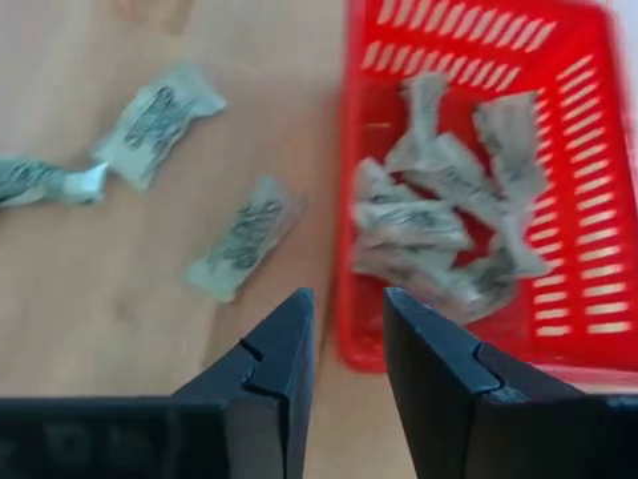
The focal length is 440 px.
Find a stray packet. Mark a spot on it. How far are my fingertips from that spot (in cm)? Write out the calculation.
Where the fingertips would meet: at (358, 312), depth: about 10.9 cm
Stray packet: at (178, 99), depth: about 18.4 cm
Forward = object depth - fingertip depth = 18.4 - 10.9 = 7.5 cm
Right of the fingertips: about -6.9 cm
Down from the fingertips: about -7.8 cm
Distance = sqrt(forward^2 + right^2 + down^2) = sqrt(7.5^2 + (-6.9)^2 + (-7.8)^2) = 12.8 cm
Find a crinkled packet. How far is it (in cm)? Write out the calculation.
Position in the image: (24, 180)
Edge pixels: (33, 159), (33, 202)
Size in the image = 202 - 159 = 43 px
Physical size: about 1.6 cm
Distance = focal length * physical size / size in the image = 440 * 1.6 / 43 = 16.4 cm
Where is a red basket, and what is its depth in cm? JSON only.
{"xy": [580, 326], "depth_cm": 16.6}
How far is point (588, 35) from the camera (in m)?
0.180
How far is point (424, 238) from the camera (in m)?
0.169
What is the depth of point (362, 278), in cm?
17.7
